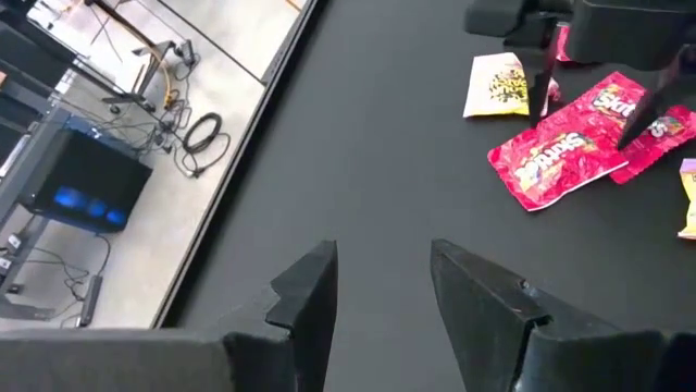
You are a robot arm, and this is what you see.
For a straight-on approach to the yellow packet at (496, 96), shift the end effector 132 mm right and 33 mm up.
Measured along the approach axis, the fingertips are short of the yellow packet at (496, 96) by 263 mm.
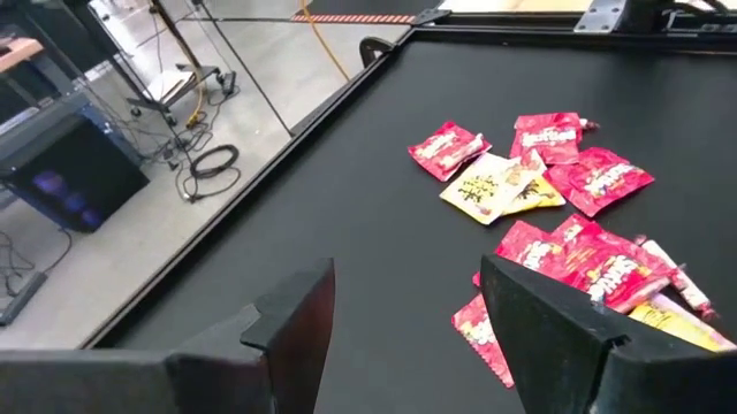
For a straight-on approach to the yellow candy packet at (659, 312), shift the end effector 210 mm right and 114 mm down.
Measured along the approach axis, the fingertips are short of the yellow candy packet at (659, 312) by 143 mm.
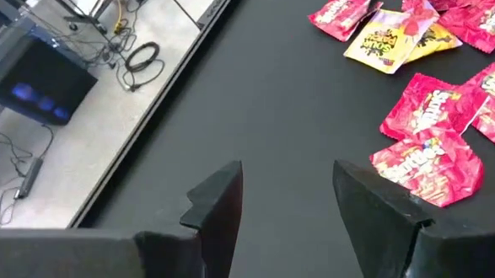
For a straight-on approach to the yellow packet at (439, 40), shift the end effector 194 mm right and 45 mm up.
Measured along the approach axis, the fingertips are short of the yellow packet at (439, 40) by 234 mm.
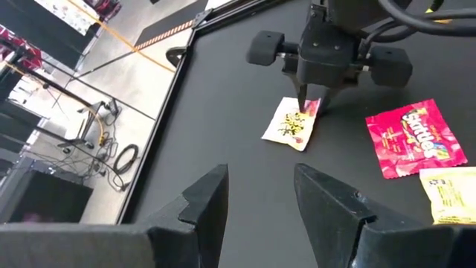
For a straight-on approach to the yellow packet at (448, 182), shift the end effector 188 mm right and 63 mm down.
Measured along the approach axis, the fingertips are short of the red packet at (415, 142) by 148 mm.
